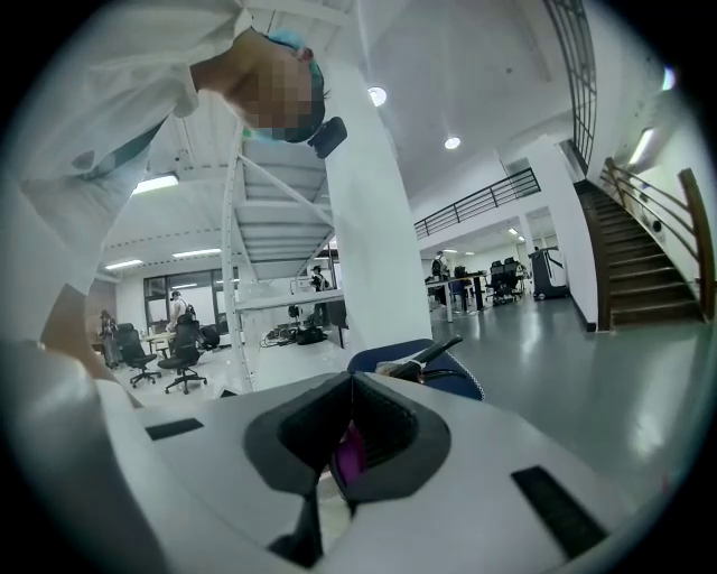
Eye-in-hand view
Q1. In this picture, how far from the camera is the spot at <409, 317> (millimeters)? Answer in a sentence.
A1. The spot at <409, 317> is at a depth of 558 millimeters.

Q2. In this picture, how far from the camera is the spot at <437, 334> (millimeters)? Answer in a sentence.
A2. The spot at <437, 334> is at a depth of 2091 millimeters.

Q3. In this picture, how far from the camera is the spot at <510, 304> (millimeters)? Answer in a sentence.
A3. The spot at <510, 304> is at a depth of 2842 millimeters.

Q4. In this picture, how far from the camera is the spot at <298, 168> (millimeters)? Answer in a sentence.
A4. The spot at <298, 168> is at a depth of 936 millimeters.

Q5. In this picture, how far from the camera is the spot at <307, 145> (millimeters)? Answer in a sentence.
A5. The spot at <307, 145> is at a depth of 757 millimeters.

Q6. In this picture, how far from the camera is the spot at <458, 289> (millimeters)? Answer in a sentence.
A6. The spot at <458, 289> is at a depth of 3422 millimeters.

